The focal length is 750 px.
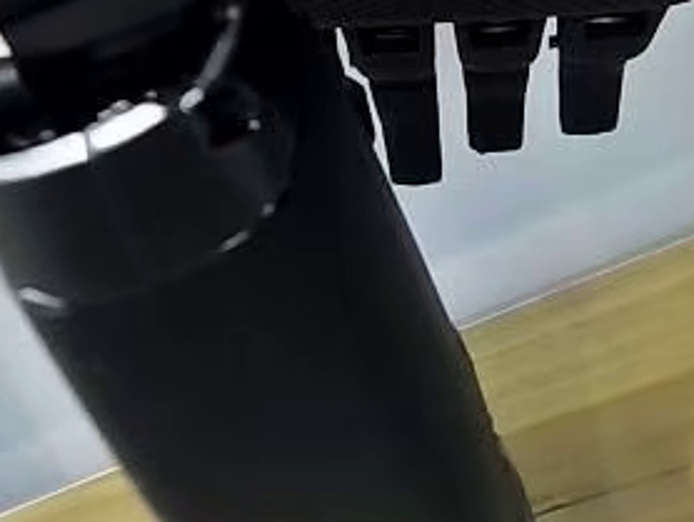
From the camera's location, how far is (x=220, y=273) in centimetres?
5.9

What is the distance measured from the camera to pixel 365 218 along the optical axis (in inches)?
2.54

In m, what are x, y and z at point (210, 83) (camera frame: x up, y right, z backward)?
(0.013, -0.010, -0.053)

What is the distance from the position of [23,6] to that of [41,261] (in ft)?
0.06

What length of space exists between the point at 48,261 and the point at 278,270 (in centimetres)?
1.7

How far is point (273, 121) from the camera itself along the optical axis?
2.20 inches

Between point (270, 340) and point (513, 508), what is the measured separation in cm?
4.2

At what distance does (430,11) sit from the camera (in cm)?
7.4

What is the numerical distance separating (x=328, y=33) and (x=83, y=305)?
3.0 cm

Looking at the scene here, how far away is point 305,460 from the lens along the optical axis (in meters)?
0.07

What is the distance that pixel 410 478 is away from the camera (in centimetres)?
7.4

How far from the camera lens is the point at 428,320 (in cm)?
7.3

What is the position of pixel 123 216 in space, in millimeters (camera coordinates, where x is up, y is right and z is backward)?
(3, -16, -55)

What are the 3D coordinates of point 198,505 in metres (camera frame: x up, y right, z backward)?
(-0.022, -0.013, -0.071)

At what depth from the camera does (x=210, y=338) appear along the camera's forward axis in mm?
62

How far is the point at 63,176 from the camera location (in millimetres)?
53
